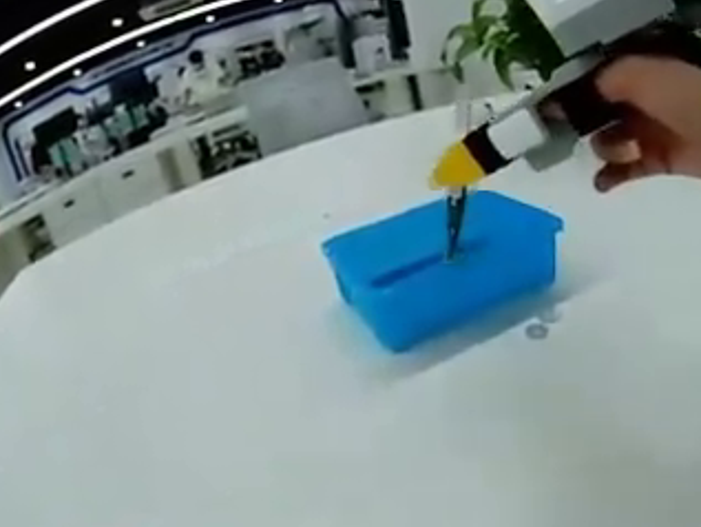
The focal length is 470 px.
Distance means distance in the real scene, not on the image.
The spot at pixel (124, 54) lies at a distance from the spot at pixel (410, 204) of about 509.0cm.
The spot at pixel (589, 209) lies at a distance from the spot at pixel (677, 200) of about 11.6cm.
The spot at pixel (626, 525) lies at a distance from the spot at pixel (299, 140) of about 170.0cm.
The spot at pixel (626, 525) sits 16.1cm from the camera.
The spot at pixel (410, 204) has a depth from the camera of 58.0cm.
